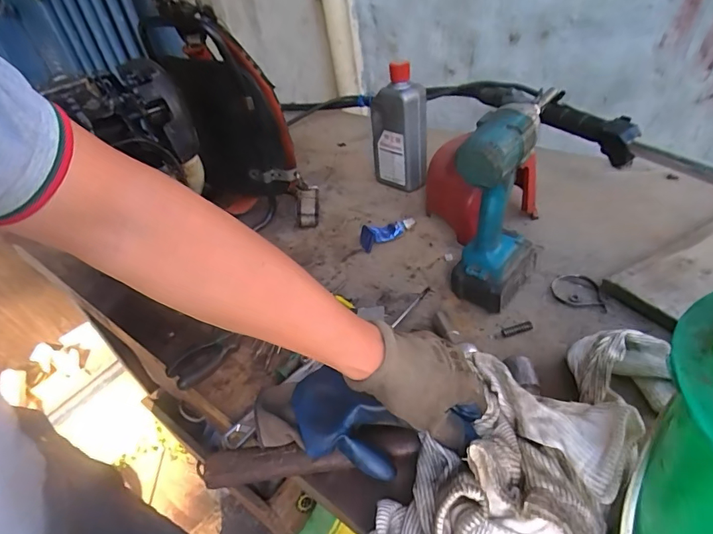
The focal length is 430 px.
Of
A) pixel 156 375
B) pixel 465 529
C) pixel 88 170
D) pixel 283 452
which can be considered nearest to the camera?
pixel 88 170

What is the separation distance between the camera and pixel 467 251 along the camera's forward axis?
0.56m

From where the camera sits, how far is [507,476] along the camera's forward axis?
0.35 meters

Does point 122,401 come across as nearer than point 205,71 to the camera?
No

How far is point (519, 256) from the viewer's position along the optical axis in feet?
1.79

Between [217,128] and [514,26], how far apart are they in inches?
30.45

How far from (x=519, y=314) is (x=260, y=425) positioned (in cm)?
34.9

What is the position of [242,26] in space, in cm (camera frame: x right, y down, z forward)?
(-33.9, -71.9, 128.8)

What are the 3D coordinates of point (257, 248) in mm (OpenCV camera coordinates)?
(-78, -15, 338)

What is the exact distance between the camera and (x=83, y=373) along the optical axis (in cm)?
144.8

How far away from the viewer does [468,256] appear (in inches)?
21.72

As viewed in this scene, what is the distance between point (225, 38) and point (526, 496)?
2.365 feet

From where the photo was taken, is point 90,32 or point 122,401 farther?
point 122,401

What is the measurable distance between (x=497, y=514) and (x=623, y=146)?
1.787 ft

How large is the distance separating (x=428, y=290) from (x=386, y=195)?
28.3cm

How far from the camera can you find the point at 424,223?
72.8 cm

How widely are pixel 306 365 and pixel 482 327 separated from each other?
0.763 ft

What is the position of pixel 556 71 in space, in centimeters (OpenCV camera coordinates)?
(50.8, -49.6, 106.1)

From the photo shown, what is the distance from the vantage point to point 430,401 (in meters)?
0.36

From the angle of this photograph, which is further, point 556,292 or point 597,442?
point 556,292

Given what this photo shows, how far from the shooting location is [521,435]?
0.39 m

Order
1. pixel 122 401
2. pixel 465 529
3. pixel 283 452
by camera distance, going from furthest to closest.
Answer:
pixel 122 401, pixel 283 452, pixel 465 529

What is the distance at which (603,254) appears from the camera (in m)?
0.61
